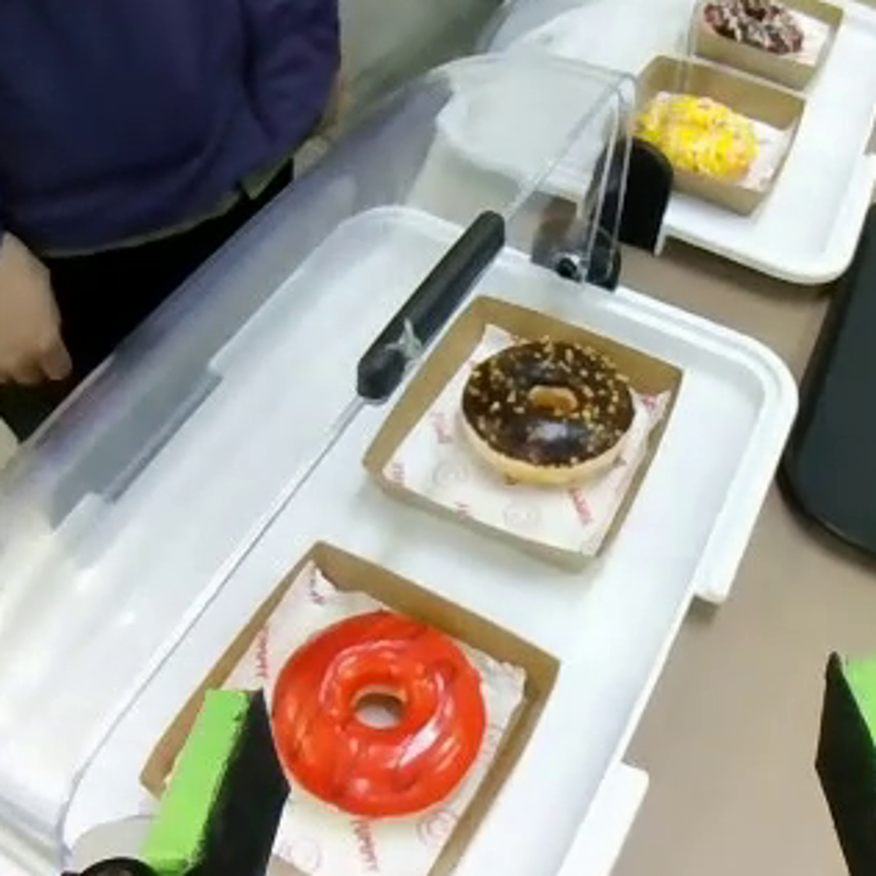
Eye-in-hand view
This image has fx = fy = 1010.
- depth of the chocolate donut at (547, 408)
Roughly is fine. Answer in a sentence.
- The camera sees the chocolate donut at (547, 408) at a depth of 53 centimeters.
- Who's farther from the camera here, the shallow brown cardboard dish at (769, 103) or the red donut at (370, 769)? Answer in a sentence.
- Out of the shallow brown cardboard dish at (769, 103) and the red donut at (370, 769), the one further from the camera is the shallow brown cardboard dish.
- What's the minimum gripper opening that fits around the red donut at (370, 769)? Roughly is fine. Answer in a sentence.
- The estimated width of the red donut at (370, 769) is 9 centimeters.
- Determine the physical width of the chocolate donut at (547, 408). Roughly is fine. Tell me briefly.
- The chocolate donut at (547, 408) measures 9 centimeters across.
